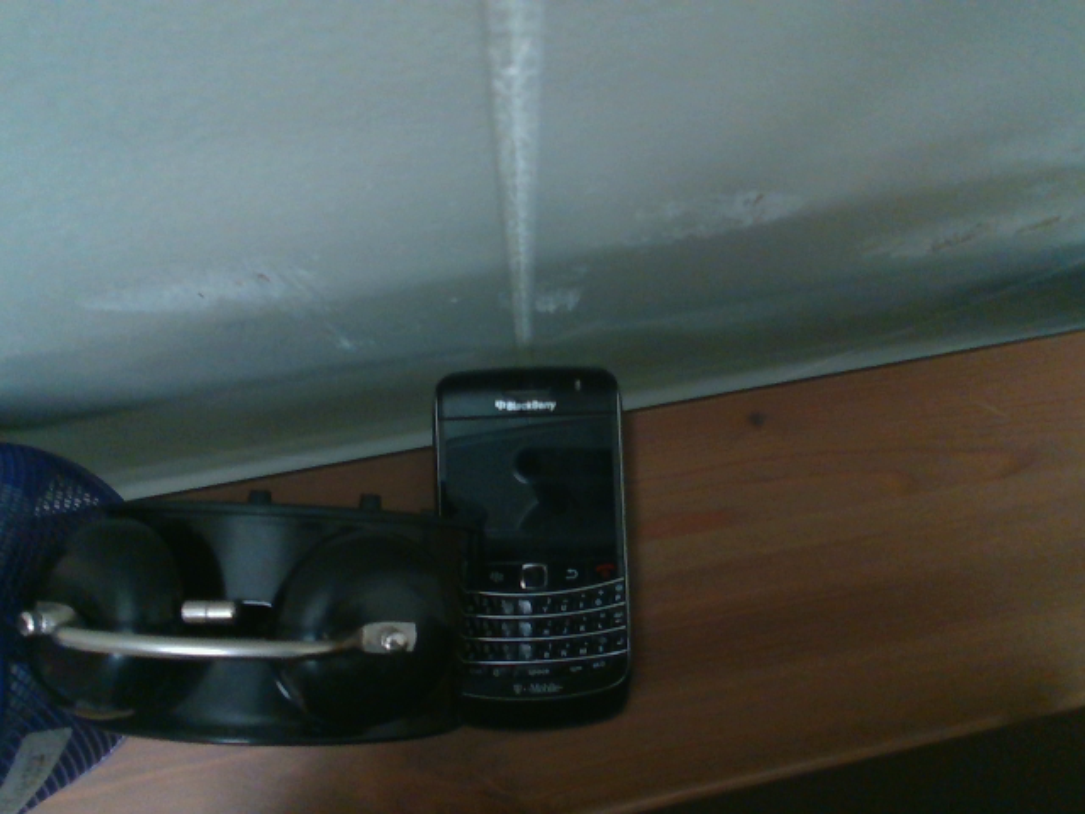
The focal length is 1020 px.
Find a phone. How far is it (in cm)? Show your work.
Position in the image: (526, 436)
Edge pixels: (524, 368), (541, 725)
Apparent size = √((541 − 524)² + (725 − 368)²) = 357 px
Physical size ≈ 11.1 cm
Depth = focal length × physical size ÷ apparent size = 1020 × 11.1 ÷ 357 = 31.7 cm
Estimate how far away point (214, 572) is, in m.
0.23
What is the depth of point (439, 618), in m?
0.23
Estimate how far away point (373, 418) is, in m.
0.41
